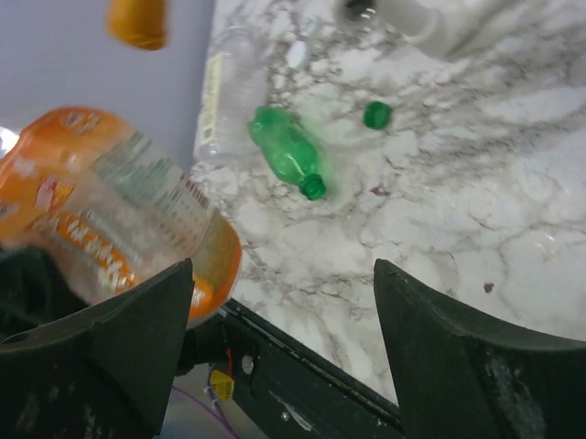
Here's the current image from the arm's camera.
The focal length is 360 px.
The camera defines the axes x right, y down, z forward. What's the position of the marble relative to it in mm?
(151, -25, 320)
What is the 3D position of the slim green bottle relative to the camera, given as x, y, z in mm with axes x right, y down, z forward?
(-5, -81, 440)
